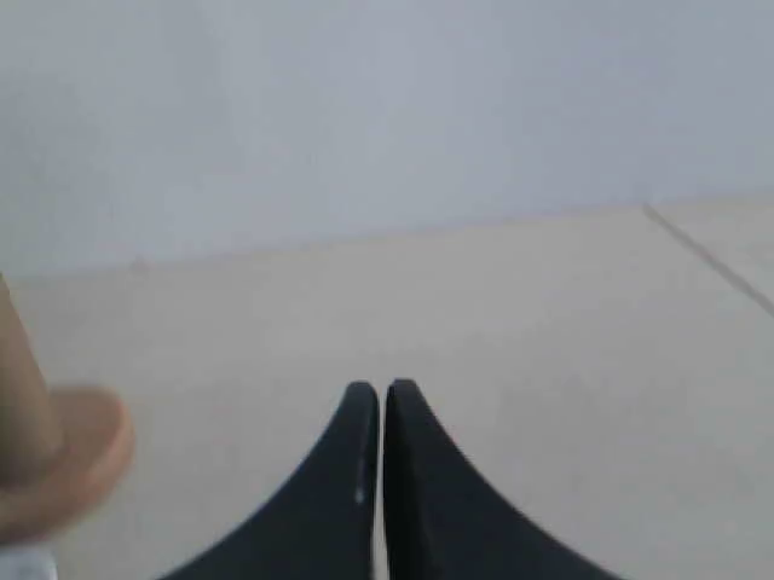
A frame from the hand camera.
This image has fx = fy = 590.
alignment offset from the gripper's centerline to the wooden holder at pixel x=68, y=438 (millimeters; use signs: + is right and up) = (-206, -174)
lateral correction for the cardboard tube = left
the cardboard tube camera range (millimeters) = 365
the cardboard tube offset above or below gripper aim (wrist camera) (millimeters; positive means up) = -149
